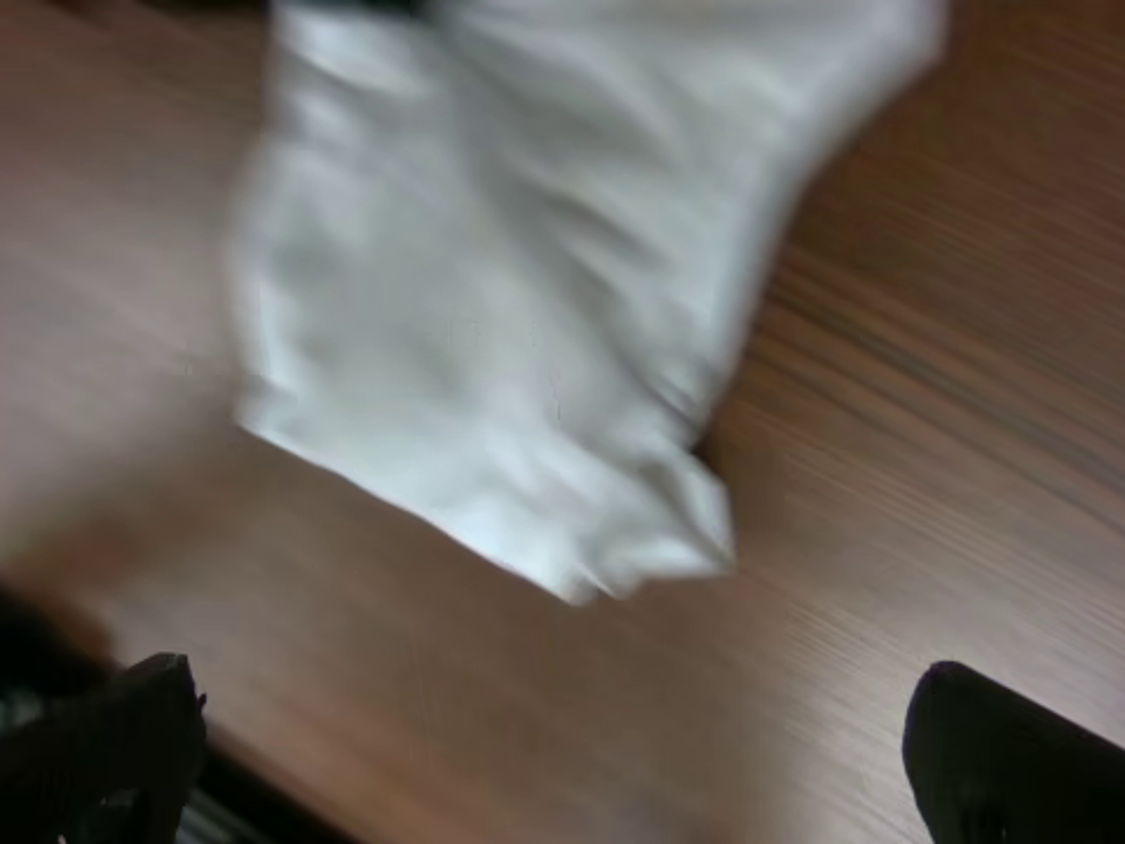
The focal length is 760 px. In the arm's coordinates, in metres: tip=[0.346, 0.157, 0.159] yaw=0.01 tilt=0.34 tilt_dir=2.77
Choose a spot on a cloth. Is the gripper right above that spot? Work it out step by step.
Cloth: at (537, 160)
Going straight down, the gripper lands at: (719, 378)
Error right in the picture ≈ -0.062 m
Error up in the picture ≈ 0.068 m
Picture right, in the arm's axes = (cos(yaw), sin(yaw)) = (cos(0.01), sin(0.01)) = (1.000, 0.010)
Picture up, in the arm's axes = (-sin(yaw), cos(yaw)) = (-0.010, 1.000)
Move = error right · picture right + error up · picture up = -0.062 · (1.000, 0.010) + 0.068 · (-0.010, 1.000) = (-0.063, 0.067) m
Goal = tip + move = (0.346, 0.157) + (-0.063, 0.067) = (0.283, 0.224) m
Length of the move = √((-0.063)² + 0.067²) = 0.092 m
Lined up (within 0.02 m)? 0.092 ≥ 0.02, so no
